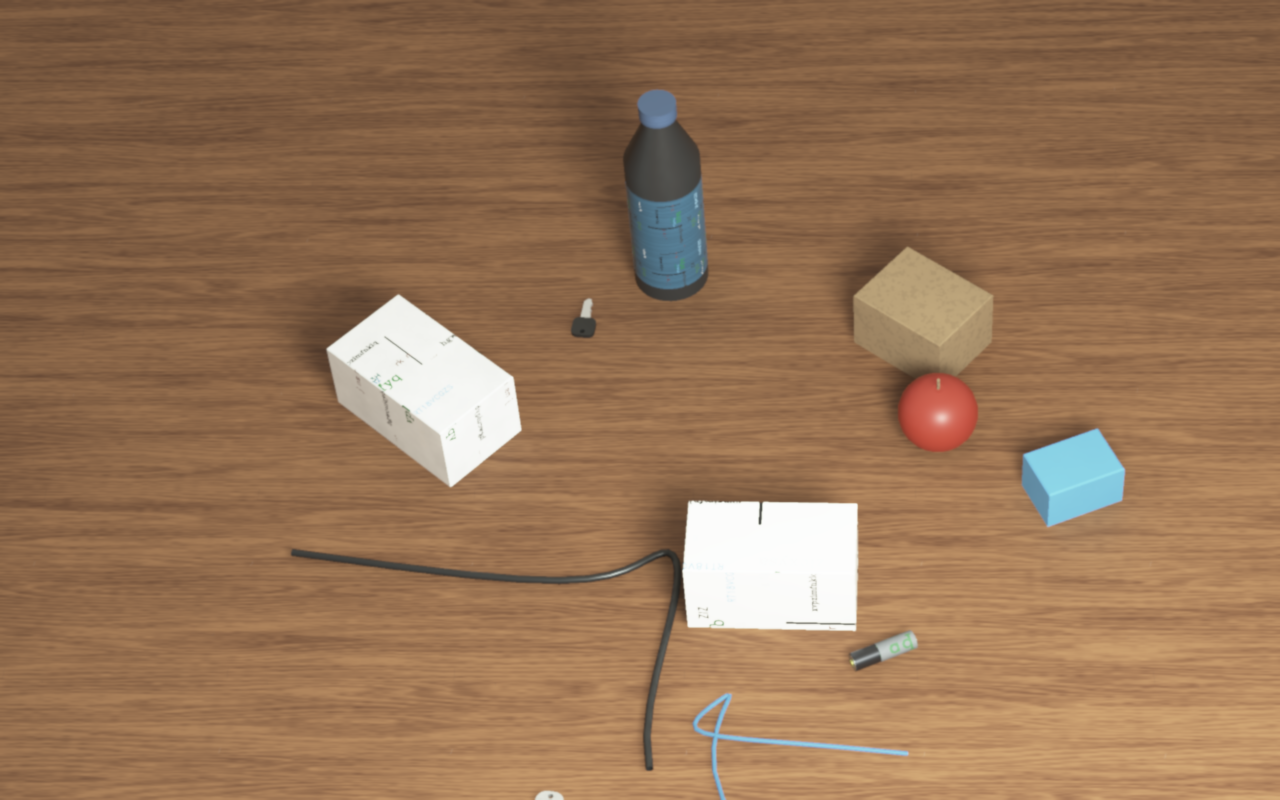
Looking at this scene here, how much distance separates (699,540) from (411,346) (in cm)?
30.6

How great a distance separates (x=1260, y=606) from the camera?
2.15 meters

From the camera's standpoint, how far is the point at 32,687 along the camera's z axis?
217.9cm

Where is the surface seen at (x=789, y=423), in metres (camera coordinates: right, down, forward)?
(0.118, 0.019, 2.296)

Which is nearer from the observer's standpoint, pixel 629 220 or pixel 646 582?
pixel 646 582

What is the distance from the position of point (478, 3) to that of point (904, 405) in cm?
64.5

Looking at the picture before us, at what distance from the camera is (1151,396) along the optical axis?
228.9 centimetres

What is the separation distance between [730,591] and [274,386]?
452 millimetres

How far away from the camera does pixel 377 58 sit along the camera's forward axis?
8.543 ft

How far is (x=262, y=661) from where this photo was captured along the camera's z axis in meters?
2.18

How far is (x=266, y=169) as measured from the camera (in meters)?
2.52

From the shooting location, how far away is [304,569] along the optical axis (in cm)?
223.4

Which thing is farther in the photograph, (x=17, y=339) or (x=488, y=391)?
(x=17, y=339)

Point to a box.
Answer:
[424,390]

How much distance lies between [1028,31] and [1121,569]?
59.7 centimetres

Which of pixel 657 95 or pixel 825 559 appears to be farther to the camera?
pixel 657 95

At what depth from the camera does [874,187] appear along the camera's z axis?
245.8 centimetres

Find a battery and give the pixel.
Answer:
(883,650)

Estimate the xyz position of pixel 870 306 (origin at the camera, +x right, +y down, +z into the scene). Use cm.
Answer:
(18.2, -7.4, 229.6)
